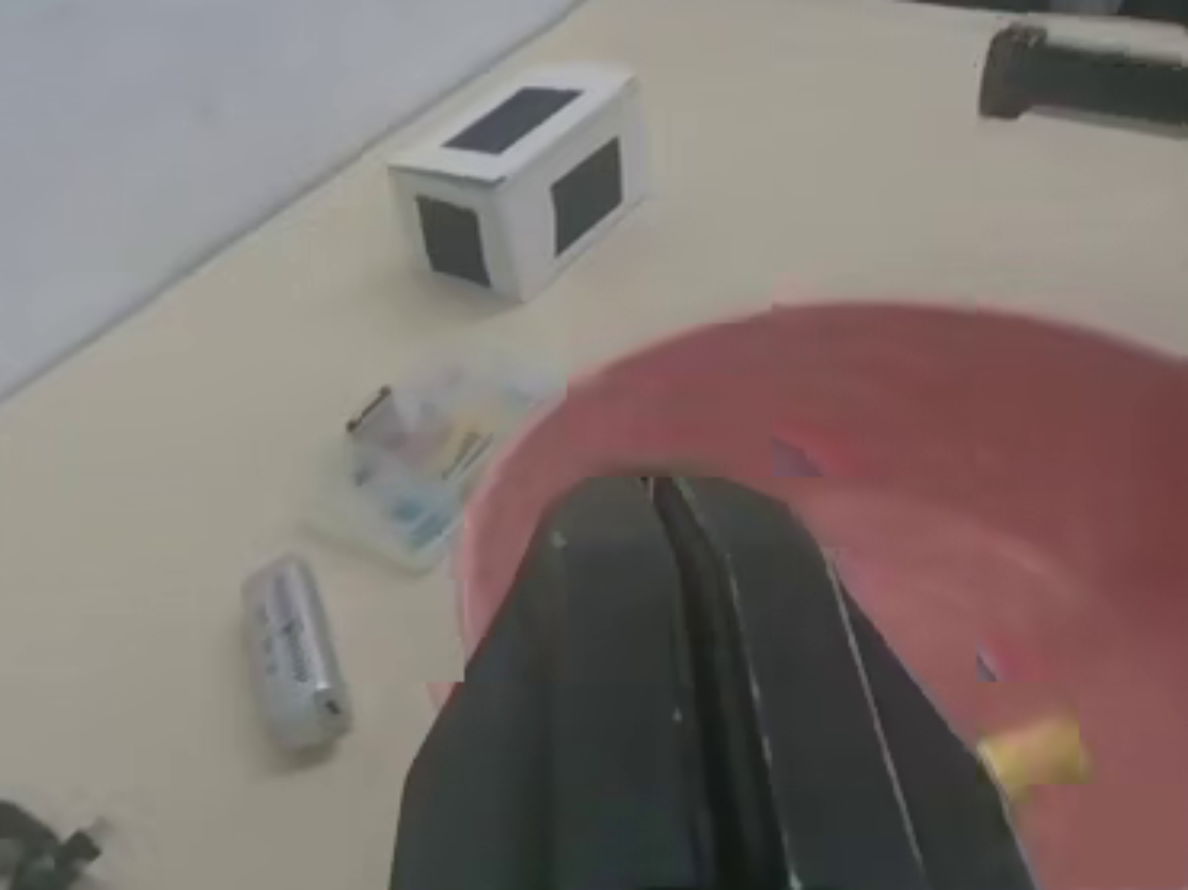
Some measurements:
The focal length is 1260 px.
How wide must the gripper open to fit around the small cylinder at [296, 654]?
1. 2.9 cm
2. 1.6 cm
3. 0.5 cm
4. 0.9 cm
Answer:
1
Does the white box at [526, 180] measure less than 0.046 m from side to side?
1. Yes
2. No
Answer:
2
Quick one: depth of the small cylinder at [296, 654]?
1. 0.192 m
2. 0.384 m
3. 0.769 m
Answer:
2
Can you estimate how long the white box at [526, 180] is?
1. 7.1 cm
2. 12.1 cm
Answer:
2
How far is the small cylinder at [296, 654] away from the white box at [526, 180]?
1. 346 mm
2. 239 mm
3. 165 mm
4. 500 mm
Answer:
2
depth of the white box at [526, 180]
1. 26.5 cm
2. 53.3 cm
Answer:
2
